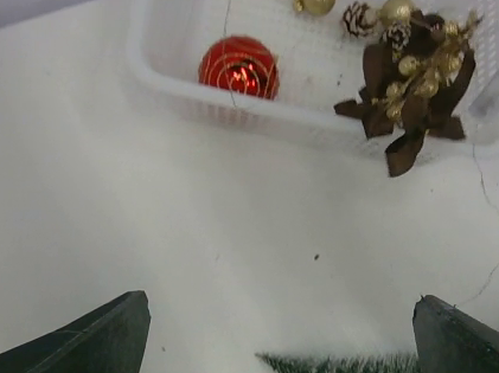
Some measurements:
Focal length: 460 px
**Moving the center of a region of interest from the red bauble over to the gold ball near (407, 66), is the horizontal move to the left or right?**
Right

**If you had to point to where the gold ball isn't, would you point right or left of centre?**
Left

